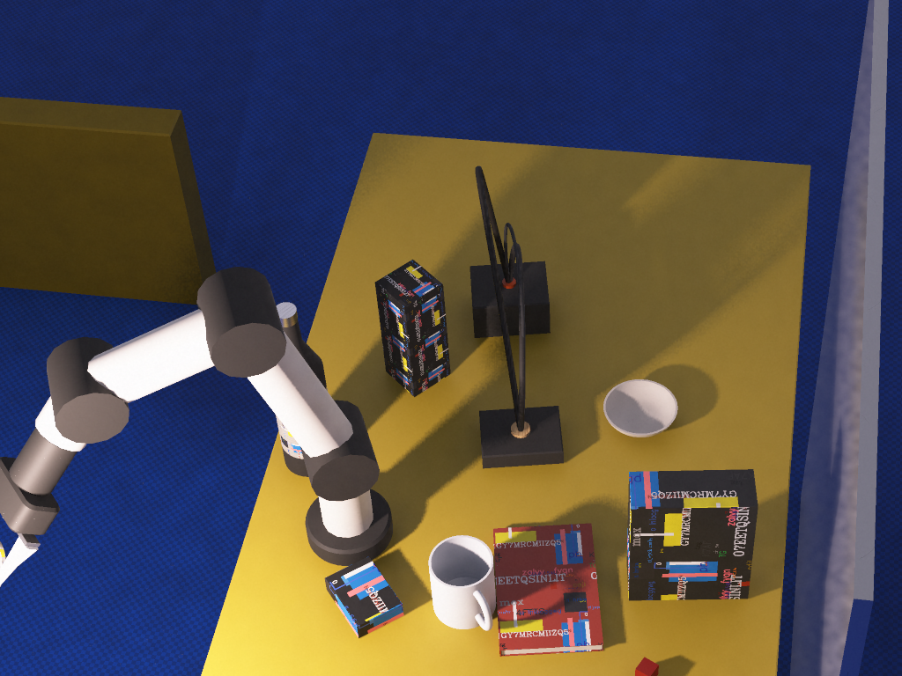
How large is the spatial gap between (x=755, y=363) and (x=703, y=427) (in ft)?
0.49

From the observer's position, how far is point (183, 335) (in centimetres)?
213.8

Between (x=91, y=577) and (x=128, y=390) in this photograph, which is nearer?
(x=128, y=390)

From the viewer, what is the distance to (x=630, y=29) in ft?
15.21

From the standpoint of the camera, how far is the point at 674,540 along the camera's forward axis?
2284mm

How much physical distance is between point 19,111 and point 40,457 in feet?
5.51

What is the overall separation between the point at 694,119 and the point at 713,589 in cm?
221.0

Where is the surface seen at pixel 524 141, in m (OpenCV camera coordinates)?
(0.178, -0.476, 4.359)

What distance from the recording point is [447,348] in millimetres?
2632

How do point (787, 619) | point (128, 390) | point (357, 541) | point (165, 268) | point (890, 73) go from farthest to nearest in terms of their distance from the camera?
point (890, 73) → point (165, 268) → point (787, 619) → point (357, 541) → point (128, 390)

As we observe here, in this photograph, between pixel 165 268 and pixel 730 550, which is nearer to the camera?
pixel 730 550

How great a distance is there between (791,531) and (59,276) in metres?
1.71

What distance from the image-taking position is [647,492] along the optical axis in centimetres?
225.3

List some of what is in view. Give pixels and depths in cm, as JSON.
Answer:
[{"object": "box", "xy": [364, 597], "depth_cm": 237.6}]

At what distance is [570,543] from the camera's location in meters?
2.43

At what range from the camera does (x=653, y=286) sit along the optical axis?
2776mm

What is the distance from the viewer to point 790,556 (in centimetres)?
348.1

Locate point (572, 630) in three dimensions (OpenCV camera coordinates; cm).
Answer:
(15.8, 37.9, 233.8)
